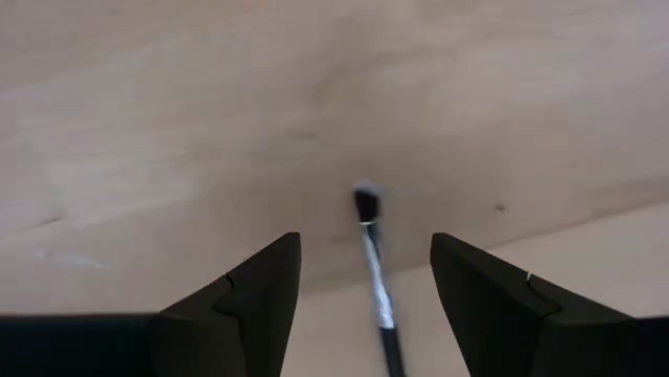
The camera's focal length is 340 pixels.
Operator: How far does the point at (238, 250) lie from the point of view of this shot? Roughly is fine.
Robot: It's about 12 cm away.
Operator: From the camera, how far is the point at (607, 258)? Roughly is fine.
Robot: Its depth is about 12 cm.
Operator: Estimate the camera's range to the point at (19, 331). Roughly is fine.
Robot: Somewhere near 4 cm.
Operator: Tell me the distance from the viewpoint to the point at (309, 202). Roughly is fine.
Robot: About 11 cm from the camera.
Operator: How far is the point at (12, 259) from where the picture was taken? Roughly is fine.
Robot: Roughly 12 cm.
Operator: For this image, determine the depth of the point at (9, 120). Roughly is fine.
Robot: Depth: 10 cm.
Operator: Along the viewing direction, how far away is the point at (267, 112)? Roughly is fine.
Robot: The camera is 10 cm from the point at (267, 112).
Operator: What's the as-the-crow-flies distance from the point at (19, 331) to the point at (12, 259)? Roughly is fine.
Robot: ~11 cm
